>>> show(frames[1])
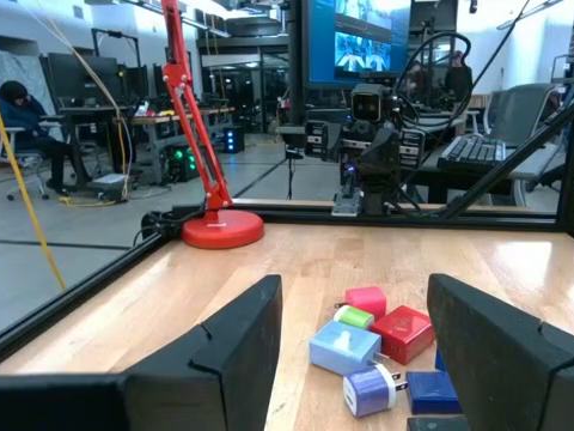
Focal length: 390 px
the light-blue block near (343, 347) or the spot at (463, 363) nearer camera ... the spot at (463, 363)
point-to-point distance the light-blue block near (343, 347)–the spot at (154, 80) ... 5483 mm
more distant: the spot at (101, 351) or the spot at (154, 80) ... the spot at (154, 80)
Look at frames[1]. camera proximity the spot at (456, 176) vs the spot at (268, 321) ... the spot at (268, 321)
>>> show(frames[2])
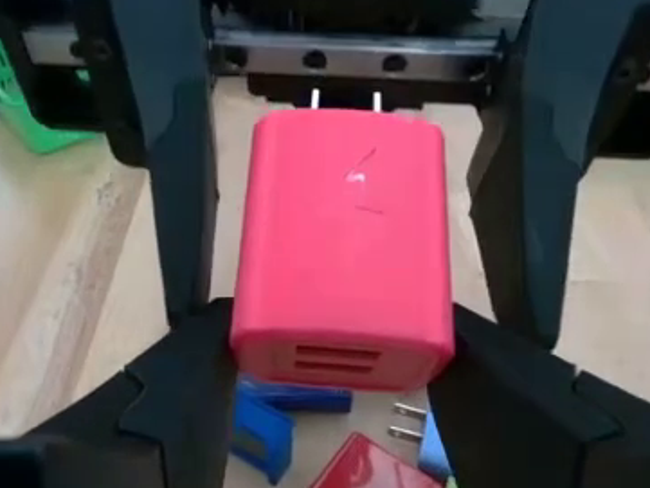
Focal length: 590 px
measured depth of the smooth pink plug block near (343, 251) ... 81 mm
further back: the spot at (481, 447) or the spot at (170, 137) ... the spot at (170, 137)
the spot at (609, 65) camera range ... 120 mm
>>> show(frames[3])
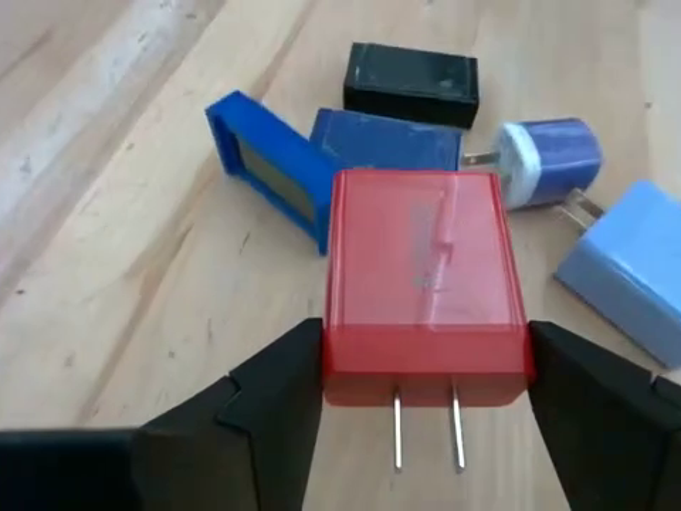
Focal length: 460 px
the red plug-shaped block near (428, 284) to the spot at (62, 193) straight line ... 163 mm
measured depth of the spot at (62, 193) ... 193 mm
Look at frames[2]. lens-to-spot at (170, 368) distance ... 74 mm
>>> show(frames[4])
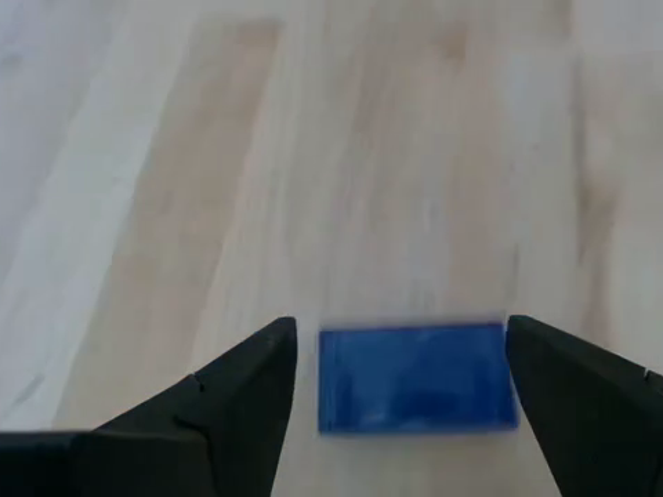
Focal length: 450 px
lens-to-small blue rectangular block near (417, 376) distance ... 139 mm
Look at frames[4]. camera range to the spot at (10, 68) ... 248 mm
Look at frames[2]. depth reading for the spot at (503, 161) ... 127 mm
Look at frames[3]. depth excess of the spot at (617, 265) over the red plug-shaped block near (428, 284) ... 45 mm
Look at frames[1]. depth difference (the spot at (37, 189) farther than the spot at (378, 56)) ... 3302 mm
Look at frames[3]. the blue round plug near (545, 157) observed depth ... 168 mm
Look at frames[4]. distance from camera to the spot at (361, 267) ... 173 mm
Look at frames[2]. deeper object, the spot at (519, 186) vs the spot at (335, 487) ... the spot at (335, 487)
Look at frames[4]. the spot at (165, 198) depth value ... 201 mm
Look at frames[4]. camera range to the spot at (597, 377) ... 69 mm
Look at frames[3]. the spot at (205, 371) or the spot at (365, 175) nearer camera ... the spot at (365, 175)
